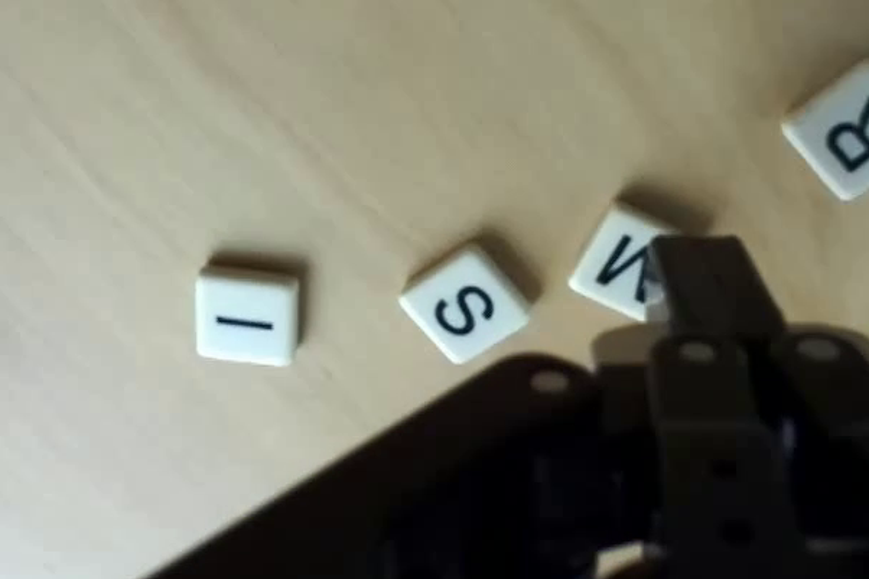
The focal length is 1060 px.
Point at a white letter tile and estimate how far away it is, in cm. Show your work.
Pixel: (615, 256)
Edge pixels: (604, 306), (647, 213)
Size in the image = sqrt((647 - 604)**2 + (306 - 213)**2) = 102 px
Actual size ~ 1.9 cm
Distance = focal length * actual size / size in the image = 1060 * 1.9 / 102 = 19.7 cm
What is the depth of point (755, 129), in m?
0.18
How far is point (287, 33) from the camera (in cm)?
17.8
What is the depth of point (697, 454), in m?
0.10
